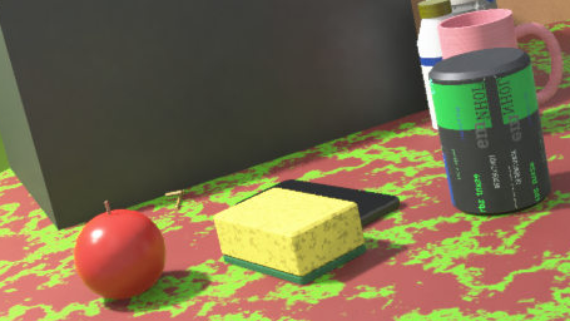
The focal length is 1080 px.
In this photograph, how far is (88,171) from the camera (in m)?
0.996

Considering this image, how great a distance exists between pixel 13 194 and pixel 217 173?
0.251 meters

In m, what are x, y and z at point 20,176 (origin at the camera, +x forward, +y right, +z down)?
(1.177, -0.291, 0.017)

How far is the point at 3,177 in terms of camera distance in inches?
48.60

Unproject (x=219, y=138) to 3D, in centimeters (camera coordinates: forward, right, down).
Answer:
(104.0, -6.3, -2.1)

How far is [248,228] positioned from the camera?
785 mm

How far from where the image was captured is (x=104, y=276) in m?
0.771

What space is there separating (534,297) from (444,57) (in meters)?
0.345

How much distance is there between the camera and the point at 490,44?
3.071 ft

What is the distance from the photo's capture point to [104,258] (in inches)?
30.26

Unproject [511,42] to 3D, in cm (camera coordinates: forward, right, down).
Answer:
(94.7, 19.5, -10.2)

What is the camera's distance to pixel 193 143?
1.031m

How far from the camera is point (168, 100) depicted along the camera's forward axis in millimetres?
1013

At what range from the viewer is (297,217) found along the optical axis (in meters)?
0.776

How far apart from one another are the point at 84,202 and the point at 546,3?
2.231 ft
